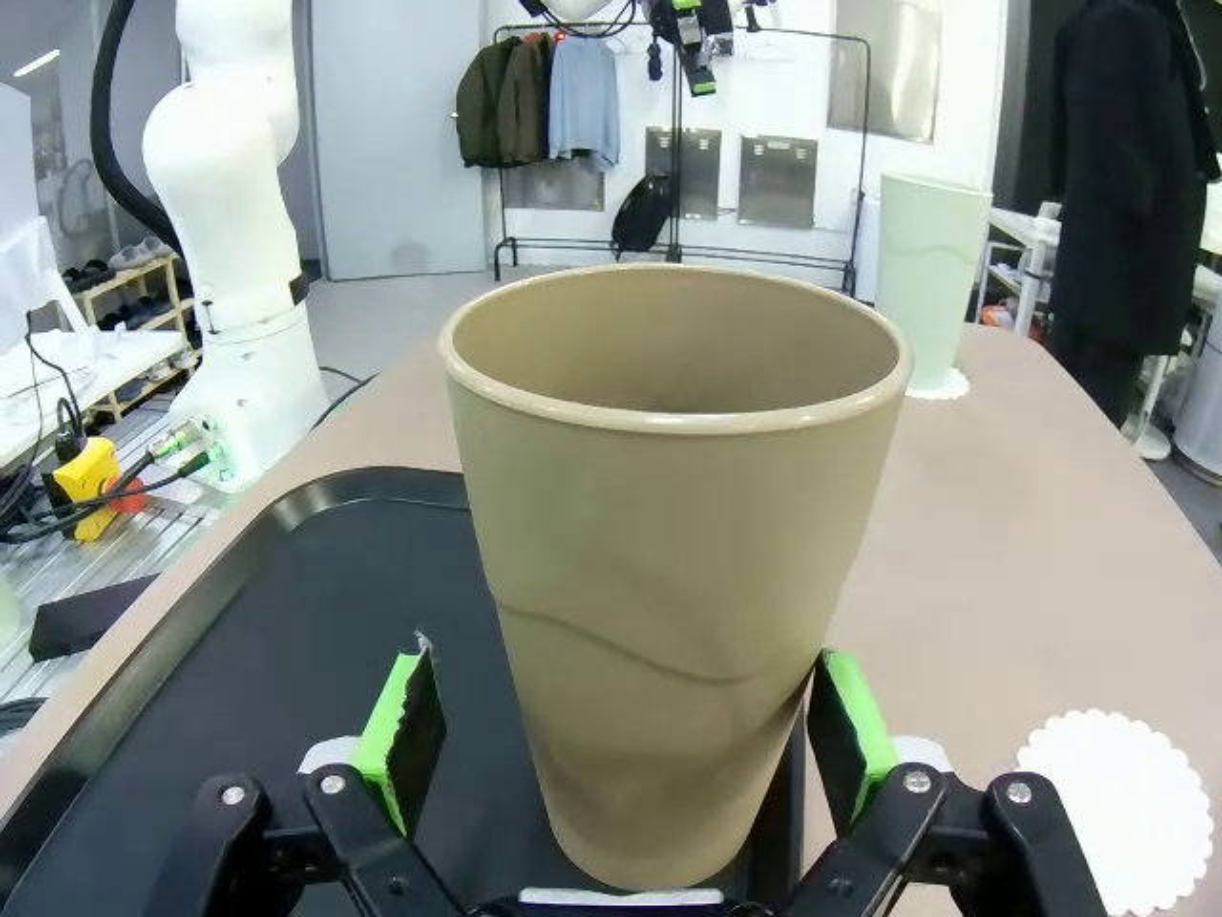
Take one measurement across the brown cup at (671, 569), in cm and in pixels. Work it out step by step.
Physical size ≈ 6.7 cm
Endpoints: (498, 602), (862, 534)
Size in pixels = √((862 - 498)² + (602 - 534)²) = 370 px
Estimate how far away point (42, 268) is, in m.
0.733
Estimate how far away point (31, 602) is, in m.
0.464
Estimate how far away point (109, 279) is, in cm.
210.0
